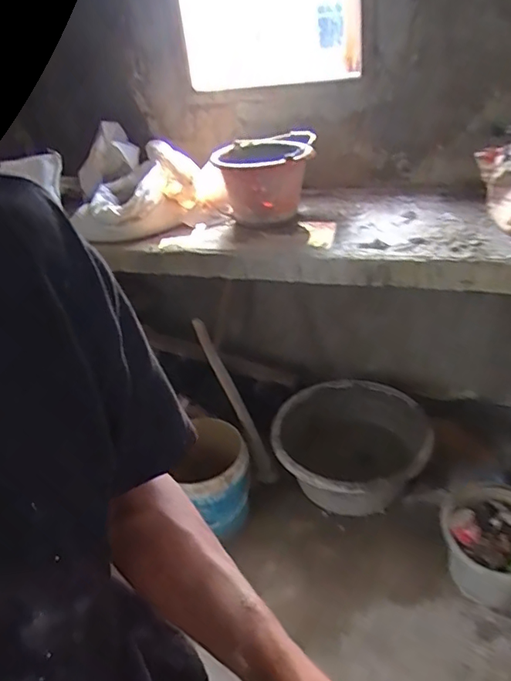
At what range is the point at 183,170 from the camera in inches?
57.58

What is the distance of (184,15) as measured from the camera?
5.257 ft

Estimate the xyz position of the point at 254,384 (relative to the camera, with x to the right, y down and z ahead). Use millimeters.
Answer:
(-4, 165, 1943)

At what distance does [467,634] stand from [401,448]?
20.58 inches

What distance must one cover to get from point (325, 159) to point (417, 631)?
1.334 meters

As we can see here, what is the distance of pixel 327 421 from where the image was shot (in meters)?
1.790

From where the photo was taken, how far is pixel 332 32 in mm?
1386

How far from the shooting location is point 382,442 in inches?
66.40

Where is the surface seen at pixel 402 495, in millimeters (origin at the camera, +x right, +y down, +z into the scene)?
(492, 517, 1750)

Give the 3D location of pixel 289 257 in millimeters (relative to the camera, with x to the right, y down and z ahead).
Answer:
(86, -212, 1340)

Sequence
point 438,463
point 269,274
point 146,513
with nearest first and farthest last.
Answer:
point 146,513 → point 269,274 → point 438,463

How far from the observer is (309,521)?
1680 millimetres

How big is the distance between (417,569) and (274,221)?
1.060 m

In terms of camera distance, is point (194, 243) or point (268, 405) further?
point (268, 405)

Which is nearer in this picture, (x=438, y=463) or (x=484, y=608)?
(x=484, y=608)

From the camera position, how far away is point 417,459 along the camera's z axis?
1589mm

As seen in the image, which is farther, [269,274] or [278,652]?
[269,274]

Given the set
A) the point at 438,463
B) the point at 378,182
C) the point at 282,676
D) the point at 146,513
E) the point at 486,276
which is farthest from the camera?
the point at 438,463

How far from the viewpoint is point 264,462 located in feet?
5.911

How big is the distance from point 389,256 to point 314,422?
0.757 meters

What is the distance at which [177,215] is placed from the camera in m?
1.467

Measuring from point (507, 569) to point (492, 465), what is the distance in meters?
0.474

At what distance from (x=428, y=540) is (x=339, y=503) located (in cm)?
27.6
